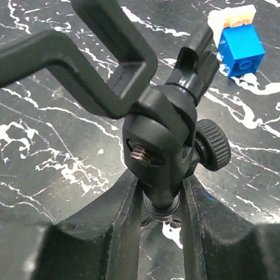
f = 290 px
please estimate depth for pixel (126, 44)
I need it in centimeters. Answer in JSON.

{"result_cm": 7.7}

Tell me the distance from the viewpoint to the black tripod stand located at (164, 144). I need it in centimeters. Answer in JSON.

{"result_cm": 9.0}

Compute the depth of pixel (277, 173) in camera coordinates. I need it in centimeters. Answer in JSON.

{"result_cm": 26.0}

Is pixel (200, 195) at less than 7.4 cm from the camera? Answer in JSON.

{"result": false}

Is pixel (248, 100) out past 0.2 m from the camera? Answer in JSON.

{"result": true}

